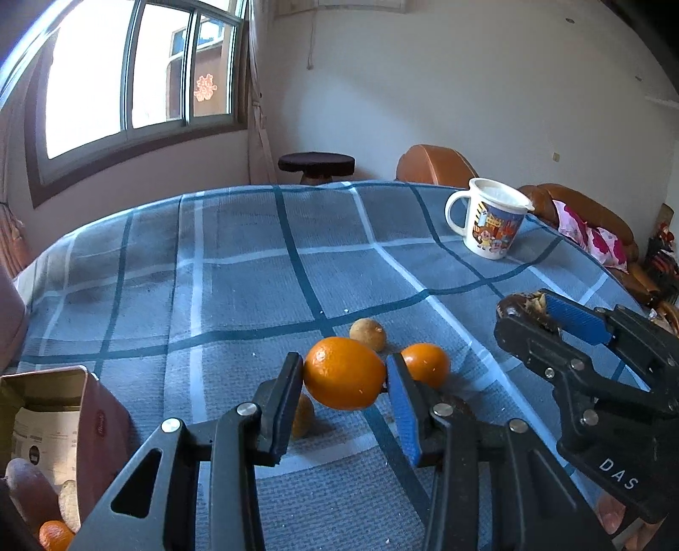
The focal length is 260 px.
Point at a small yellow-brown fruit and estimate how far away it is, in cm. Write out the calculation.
Pixel: (368, 334)
Endpoints: (352, 323), (387, 342)
Size in pixels = √((387 - 352)² + (342 - 323)²) = 40 px
Real size ≈ 2.9 cm
Depth = focal length · real size / size in pixels = 260 · 2.9 / 40 = 18.9 cm
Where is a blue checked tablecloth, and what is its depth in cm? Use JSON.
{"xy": [237, 287], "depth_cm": 22.7}
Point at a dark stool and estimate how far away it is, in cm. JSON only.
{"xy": [316, 164], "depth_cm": 180.1}
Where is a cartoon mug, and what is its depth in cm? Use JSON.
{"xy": [491, 221], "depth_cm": 29.6}
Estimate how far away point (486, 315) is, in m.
0.23
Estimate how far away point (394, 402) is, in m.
0.10
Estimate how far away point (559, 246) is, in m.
0.30
